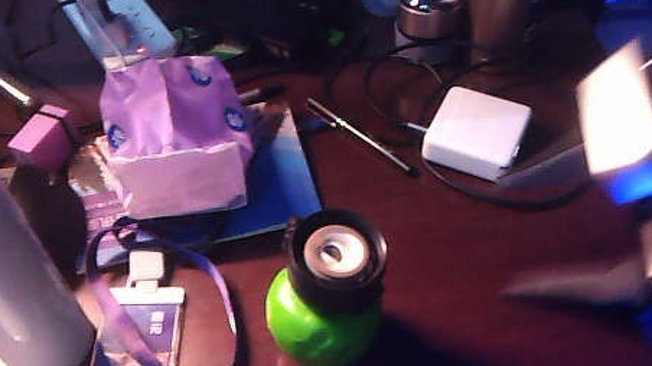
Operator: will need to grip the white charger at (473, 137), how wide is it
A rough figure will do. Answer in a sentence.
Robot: A gripper closing on the white charger at (473, 137) needs an opening of about 8 cm.
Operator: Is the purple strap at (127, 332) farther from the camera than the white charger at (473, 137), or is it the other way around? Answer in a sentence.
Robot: In terms of distance to the camera, between the purple strap at (127, 332) and the white charger at (473, 137) the larger belongs to the white charger.
